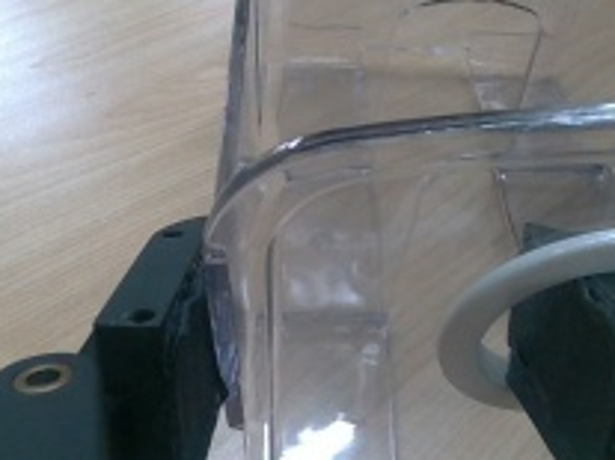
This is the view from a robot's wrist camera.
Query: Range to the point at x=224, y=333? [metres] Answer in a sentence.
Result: I'd estimate 0.096 meters.
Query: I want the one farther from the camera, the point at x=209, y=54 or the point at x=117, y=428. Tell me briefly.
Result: Looks like the point at x=209, y=54.
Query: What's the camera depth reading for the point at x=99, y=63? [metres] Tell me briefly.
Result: 0.323 meters from the camera.
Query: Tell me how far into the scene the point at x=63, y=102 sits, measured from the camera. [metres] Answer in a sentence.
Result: The depth is 0.301 meters.
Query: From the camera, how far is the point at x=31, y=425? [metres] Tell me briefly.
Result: Depth: 0.067 meters.
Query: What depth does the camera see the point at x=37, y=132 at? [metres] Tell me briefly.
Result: 0.286 meters from the camera.
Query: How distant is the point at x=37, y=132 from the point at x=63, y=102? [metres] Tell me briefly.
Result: About 0.022 meters apart.
